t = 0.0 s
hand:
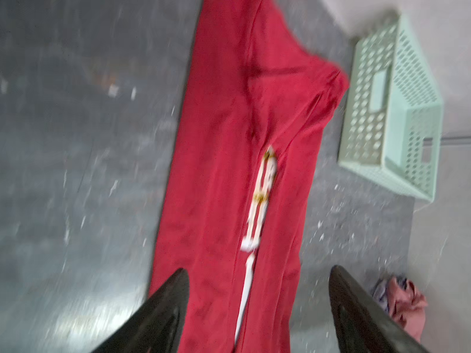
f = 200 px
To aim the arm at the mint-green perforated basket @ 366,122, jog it 183 mm to the right and 3 mm up.
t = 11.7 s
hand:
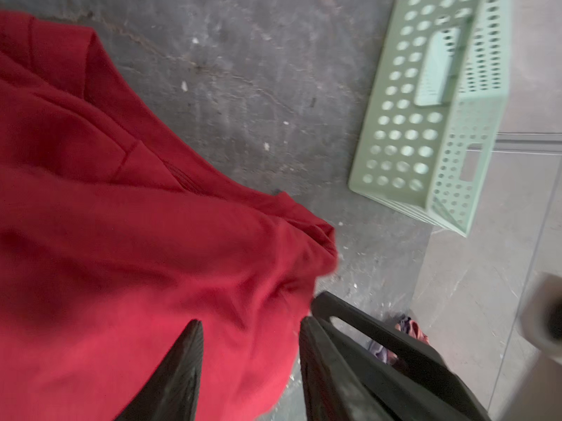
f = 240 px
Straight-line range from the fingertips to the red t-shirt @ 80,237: 84 mm.
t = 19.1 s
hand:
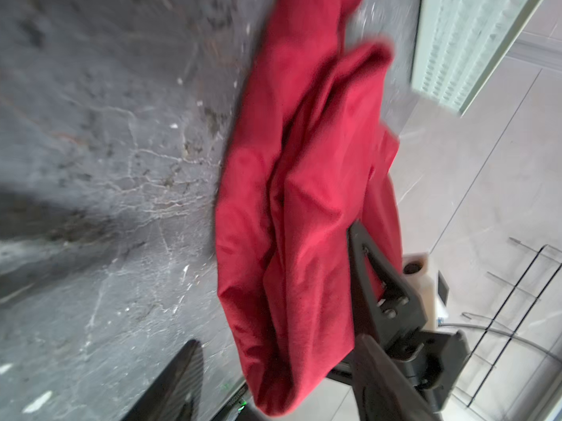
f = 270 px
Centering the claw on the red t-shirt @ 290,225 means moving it 6 mm to the right and 28 mm up.
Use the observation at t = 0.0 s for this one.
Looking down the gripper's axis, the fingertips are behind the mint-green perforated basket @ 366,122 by 266 mm.
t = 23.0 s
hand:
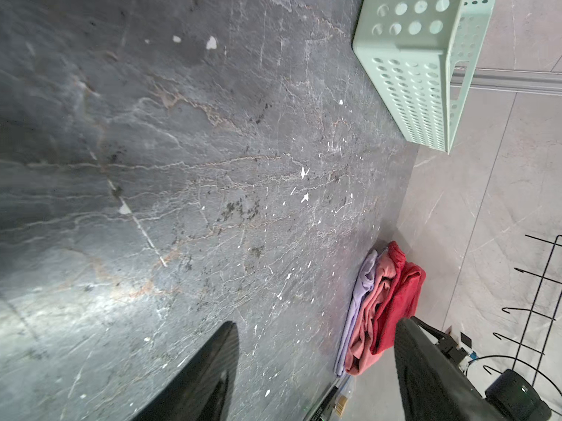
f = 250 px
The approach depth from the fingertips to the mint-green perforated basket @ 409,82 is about 199 mm.
